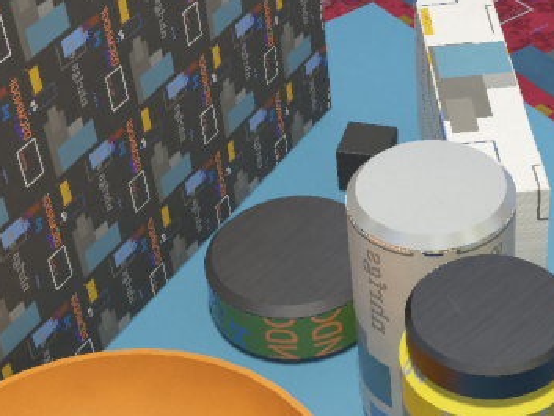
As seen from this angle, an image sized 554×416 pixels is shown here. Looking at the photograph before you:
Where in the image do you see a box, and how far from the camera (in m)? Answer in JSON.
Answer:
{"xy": [58, 93], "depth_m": 0.531}

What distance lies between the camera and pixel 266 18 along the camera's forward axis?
2.144ft

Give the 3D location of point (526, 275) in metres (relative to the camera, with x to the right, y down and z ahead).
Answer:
(0.083, 0.022, 0.420)

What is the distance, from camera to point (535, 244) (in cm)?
55.4

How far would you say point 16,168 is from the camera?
521mm

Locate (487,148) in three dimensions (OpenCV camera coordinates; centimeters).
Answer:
(9.2, -2.6, 55.8)

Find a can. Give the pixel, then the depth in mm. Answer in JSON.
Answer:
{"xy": [284, 278], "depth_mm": 585}

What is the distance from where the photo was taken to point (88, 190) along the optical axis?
0.566m

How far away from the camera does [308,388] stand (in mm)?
579

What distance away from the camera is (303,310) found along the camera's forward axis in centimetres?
57.1

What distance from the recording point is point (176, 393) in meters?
0.543

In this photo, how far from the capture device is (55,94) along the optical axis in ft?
1.737
